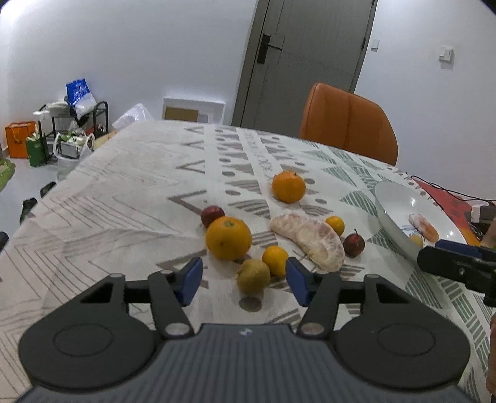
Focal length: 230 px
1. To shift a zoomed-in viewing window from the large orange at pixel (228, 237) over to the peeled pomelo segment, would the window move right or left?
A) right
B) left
A) right
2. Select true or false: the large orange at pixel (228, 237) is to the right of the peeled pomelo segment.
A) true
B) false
B) false
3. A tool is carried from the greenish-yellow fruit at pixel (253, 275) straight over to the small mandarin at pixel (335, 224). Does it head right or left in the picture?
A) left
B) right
B) right
